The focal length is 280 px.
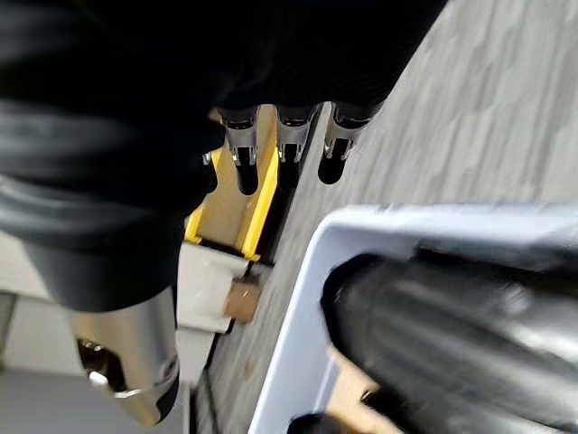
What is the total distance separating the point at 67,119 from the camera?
55 mm

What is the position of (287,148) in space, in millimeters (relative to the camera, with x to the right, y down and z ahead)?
(7, -48, 166)

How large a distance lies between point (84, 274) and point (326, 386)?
47.4 centimetres

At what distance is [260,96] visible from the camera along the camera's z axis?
0.10 m

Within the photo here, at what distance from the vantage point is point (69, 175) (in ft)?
0.20

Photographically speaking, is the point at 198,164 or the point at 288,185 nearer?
the point at 198,164

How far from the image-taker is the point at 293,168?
186mm

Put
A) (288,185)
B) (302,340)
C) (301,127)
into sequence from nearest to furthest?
(301,127) → (288,185) → (302,340)

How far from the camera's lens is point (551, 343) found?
0.23 meters

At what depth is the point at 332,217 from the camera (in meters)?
0.42

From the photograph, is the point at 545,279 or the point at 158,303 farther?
the point at 545,279

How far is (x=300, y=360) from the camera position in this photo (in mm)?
462

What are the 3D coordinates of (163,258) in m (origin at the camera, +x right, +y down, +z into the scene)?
(-0.032, 0.008, 0.082)

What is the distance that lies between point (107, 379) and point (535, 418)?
31.0 centimetres

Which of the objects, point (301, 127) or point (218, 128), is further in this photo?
point (301, 127)

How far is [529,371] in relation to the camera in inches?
9.30

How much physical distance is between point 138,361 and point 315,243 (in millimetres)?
363

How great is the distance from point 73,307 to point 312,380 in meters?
0.46

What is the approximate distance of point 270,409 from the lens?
0.46m

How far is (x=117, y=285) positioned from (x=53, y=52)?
0.06 meters

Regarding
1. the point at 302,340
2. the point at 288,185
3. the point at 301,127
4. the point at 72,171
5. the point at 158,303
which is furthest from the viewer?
the point at 302,340

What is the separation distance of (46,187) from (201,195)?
3.5 cm

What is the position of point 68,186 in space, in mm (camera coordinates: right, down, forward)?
(-45, -10, 62)
